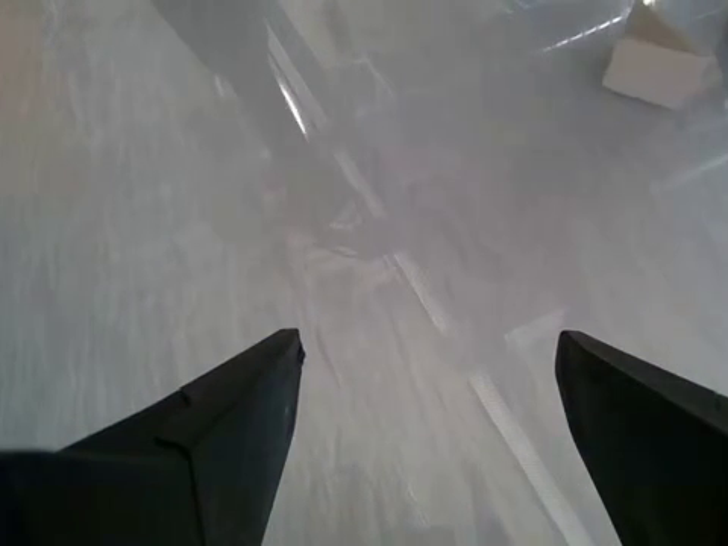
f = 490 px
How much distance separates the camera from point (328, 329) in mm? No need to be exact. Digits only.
197

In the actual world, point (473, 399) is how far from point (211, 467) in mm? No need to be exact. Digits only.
133

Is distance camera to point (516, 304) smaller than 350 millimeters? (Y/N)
Y.

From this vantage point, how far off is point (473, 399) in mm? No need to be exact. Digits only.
179

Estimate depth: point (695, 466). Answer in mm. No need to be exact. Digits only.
65

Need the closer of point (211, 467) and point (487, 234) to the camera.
point (211, 467)

